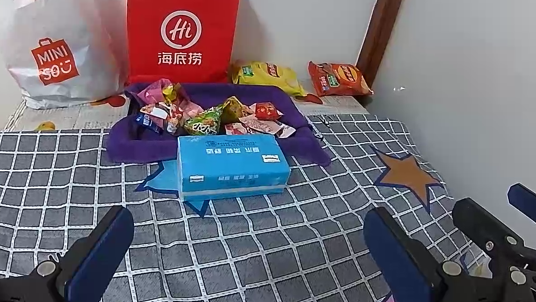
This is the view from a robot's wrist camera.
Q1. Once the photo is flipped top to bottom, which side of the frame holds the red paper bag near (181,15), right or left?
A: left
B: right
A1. A

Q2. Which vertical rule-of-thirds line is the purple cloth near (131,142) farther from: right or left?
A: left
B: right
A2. B

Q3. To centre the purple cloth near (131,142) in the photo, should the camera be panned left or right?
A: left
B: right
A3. A

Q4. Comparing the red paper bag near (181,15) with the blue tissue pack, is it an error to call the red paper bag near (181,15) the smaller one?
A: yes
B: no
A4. A

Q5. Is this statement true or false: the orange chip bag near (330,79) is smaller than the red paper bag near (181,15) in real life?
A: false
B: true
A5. B

